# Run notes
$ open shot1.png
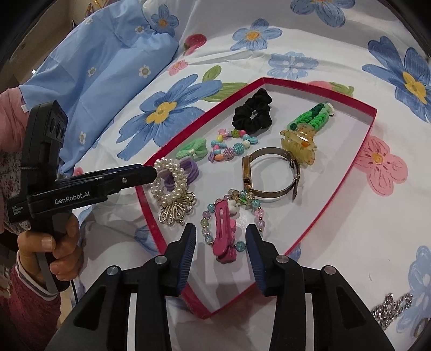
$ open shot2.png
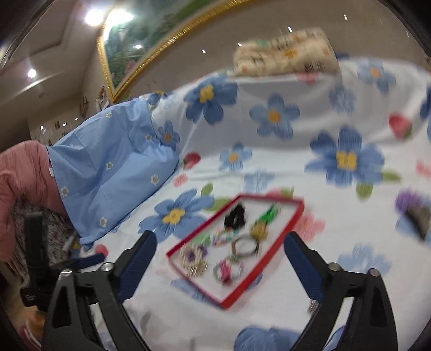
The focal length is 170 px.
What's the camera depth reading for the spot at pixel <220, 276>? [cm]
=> 28.0
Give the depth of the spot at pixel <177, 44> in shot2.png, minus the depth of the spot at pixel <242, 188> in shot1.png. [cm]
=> 57.1
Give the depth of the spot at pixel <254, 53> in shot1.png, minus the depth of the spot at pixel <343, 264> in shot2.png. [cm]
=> 10.5
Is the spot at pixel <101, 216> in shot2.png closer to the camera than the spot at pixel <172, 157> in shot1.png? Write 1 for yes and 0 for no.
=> 0
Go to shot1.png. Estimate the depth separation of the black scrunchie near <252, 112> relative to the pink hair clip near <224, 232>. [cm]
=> 8.4
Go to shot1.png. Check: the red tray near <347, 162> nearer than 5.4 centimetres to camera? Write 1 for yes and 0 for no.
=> 0
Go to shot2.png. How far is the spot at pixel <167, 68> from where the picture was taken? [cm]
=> 88.6
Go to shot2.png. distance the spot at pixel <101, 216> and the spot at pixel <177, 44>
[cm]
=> 105.2
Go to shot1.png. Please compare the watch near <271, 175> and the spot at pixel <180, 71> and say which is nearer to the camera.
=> watch near <271, 175>
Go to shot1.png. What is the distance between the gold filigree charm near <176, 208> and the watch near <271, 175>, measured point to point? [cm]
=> 11.0
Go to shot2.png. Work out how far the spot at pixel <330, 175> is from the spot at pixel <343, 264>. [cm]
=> 28.9
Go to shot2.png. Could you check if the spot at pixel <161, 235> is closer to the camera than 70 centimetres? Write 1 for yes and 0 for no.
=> 1
